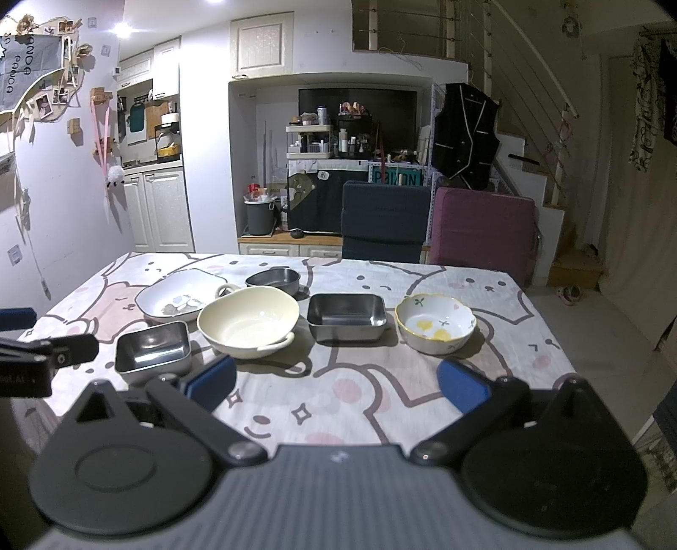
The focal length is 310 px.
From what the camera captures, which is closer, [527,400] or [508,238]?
[527,400]

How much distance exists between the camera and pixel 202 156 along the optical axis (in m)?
2.119

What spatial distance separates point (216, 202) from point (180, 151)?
1.868 ft

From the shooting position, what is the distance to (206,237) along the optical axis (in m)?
2.455

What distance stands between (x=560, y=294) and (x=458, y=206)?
1.262 metres

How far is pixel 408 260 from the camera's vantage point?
4.772 feet

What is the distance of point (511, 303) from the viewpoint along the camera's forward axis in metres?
0.642

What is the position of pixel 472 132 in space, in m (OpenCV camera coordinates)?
(0.911, -1.054, 1.805)

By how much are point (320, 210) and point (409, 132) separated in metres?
0.986

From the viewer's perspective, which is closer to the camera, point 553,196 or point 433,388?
point 433,388

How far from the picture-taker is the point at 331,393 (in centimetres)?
41.4

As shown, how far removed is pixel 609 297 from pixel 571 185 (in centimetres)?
110.4

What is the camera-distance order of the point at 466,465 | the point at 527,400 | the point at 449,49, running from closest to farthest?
1. the point at 466,465
2. the point at 527,400
3. the point at 449,49

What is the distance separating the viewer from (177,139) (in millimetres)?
2267

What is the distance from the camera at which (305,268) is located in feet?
2.578

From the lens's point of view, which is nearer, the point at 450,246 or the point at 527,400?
the point at 527,400

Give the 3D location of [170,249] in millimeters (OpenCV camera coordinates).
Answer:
(-1533, -350, 2574)

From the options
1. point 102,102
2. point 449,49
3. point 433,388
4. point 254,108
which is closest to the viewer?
point 433,388

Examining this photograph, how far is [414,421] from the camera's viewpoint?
0.362m

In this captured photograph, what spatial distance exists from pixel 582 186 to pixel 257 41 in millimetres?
3053

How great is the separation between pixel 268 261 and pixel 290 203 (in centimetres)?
166.2

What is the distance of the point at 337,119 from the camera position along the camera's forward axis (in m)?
2.104

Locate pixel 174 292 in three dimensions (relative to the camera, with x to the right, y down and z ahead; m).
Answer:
(-0.383, 0.011, 0.666)
